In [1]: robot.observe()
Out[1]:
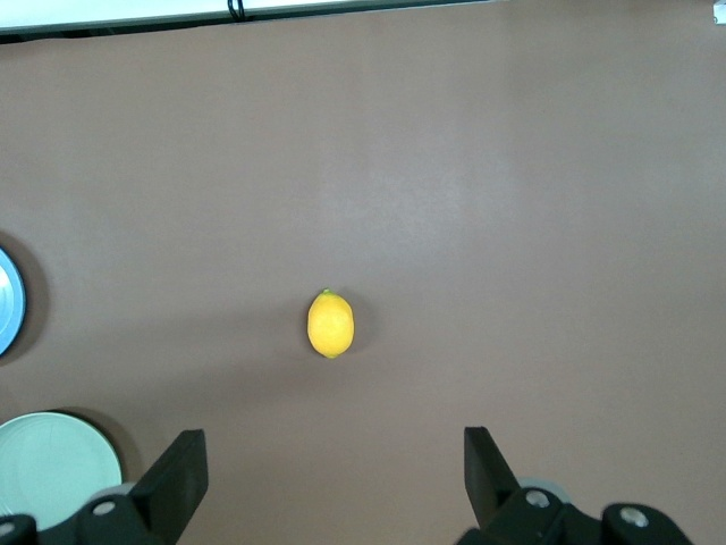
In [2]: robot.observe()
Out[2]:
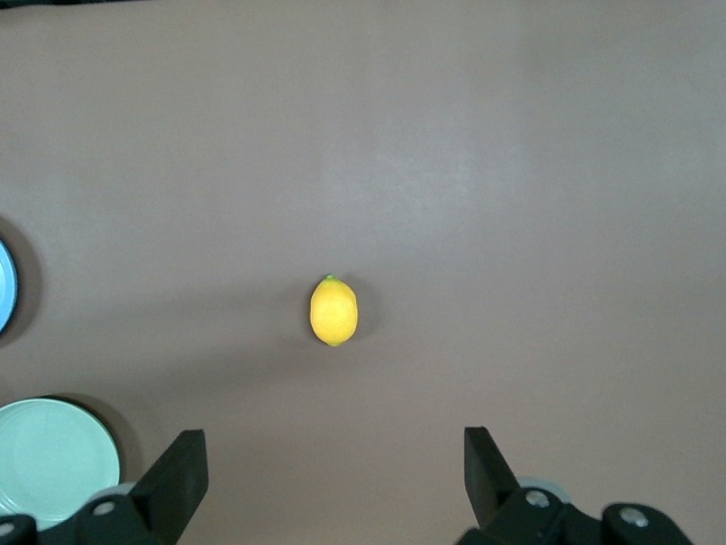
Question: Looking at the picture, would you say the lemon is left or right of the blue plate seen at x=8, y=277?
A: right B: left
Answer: A

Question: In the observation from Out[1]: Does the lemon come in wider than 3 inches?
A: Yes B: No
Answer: B

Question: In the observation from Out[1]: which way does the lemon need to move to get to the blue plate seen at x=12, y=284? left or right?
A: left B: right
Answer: A

